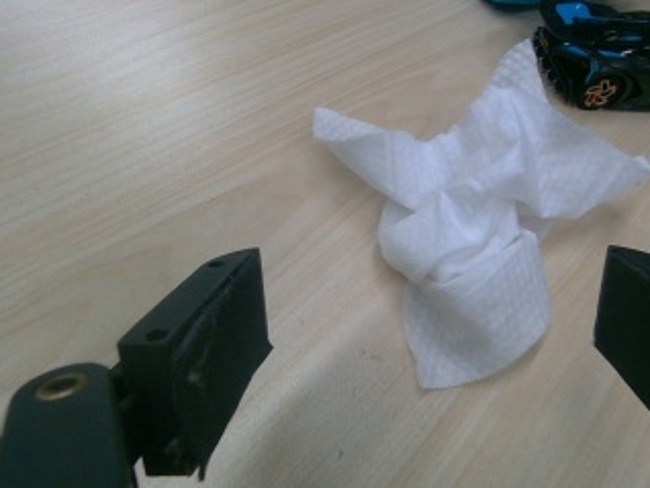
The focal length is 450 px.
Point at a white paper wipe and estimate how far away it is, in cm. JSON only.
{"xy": [520, 170], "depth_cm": 14.1}
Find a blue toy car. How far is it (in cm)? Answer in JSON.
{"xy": [624, 60], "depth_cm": 22.7}
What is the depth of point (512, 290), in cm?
14.5
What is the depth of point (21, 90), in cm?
18.8
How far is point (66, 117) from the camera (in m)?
0.184
